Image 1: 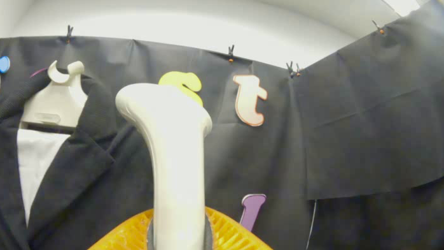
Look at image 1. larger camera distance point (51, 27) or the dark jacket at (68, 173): point (51, 27)
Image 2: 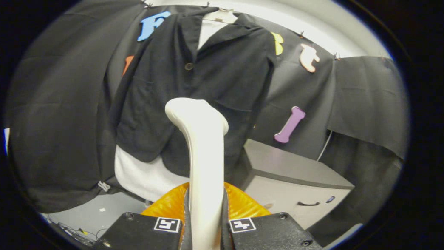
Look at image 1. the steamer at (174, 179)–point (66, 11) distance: 1970 mm
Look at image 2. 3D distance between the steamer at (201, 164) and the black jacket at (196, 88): 272 mm
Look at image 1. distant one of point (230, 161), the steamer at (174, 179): point (230, 161)
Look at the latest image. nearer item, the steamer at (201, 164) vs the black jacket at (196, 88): the steamer
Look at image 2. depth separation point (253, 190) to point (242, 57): 57 mm
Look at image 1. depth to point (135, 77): 761 mm
